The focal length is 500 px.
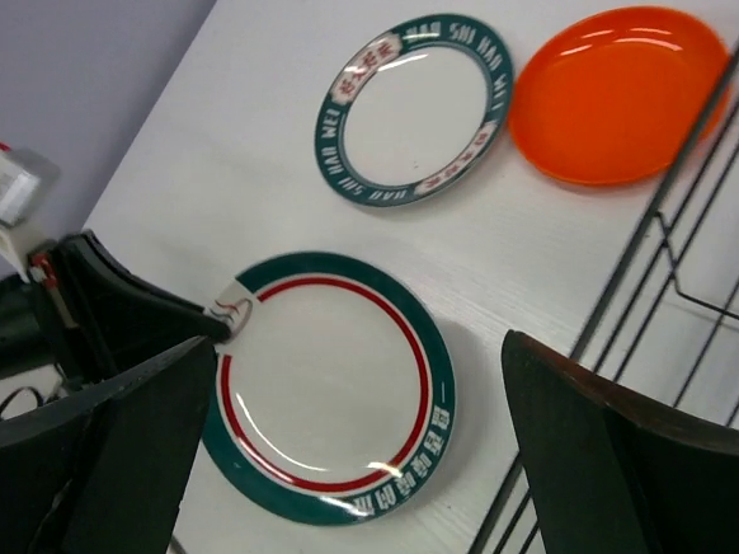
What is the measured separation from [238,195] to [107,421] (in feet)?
1.645

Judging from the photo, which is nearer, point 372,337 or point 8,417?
point 372,337

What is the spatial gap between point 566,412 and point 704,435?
0.096 feet

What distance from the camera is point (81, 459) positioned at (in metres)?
0.081

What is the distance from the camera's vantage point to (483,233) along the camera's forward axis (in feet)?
1.309

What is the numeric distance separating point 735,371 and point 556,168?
0.585 ft

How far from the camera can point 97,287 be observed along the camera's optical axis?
31.6cm

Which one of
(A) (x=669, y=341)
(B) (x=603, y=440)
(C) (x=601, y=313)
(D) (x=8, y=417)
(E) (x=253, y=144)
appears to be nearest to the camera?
(B) (x=603, y=440)

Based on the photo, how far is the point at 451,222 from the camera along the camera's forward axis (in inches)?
16.38

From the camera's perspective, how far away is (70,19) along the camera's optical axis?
63.7cm

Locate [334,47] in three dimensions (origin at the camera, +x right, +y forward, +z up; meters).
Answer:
(-0.039, 0.559, 0.256)

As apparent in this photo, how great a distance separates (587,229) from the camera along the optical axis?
1.177ft

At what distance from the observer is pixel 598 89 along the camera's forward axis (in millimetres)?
382

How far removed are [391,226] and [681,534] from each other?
0.391 meters

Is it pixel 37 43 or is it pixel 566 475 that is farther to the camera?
pixel 37 43

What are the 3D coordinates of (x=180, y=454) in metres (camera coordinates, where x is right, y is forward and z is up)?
(-0.046, 0.121, -0.043)

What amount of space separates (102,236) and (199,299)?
24.2 cm

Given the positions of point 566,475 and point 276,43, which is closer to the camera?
point 566,475

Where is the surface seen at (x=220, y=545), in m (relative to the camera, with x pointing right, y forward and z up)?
(-0.131, 0.437, -0.235)

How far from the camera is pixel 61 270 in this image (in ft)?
0.994

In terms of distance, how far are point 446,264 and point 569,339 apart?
0.113m

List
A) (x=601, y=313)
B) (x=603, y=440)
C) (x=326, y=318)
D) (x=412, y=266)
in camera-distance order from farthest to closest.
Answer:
1. (x=412, y=266)
2. (x=326, y=318)
3. (x=601, y=313)
4. (x=603, y=440)

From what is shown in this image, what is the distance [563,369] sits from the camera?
0.110 m
